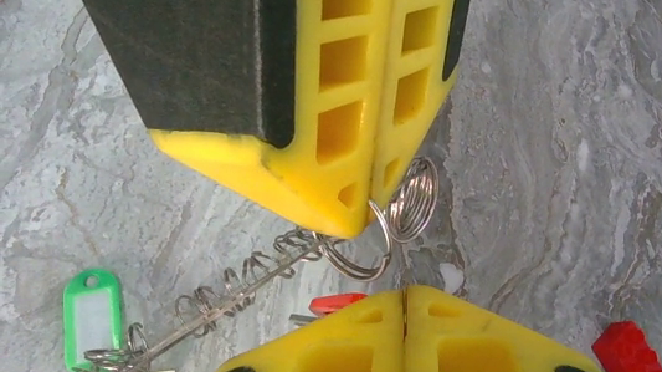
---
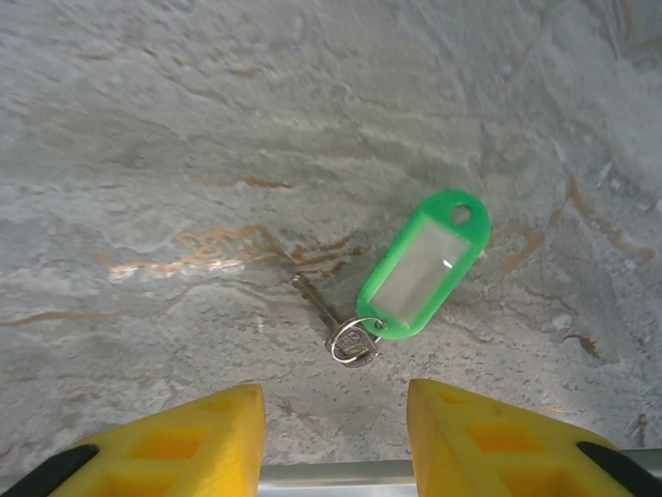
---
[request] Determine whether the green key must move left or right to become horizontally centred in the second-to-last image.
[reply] Right
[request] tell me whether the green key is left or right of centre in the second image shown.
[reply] Right
